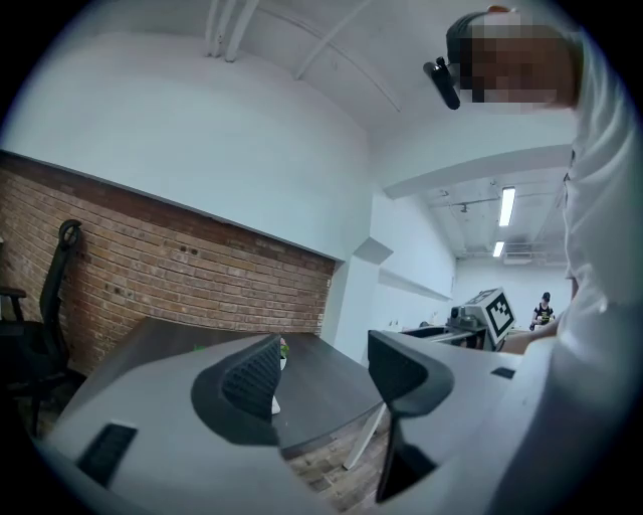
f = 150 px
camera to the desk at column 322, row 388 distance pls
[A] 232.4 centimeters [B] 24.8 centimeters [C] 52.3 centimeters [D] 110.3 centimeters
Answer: C
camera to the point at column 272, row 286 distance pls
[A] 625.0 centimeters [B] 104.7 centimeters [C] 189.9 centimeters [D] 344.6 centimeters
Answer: B
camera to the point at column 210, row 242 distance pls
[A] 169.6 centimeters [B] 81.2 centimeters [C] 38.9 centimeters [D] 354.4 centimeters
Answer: B
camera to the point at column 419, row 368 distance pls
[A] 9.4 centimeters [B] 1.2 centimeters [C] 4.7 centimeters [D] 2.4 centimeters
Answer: C
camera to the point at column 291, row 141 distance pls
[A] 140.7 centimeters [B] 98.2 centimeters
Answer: B
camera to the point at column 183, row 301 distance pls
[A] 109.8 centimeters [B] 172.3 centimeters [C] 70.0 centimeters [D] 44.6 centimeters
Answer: C
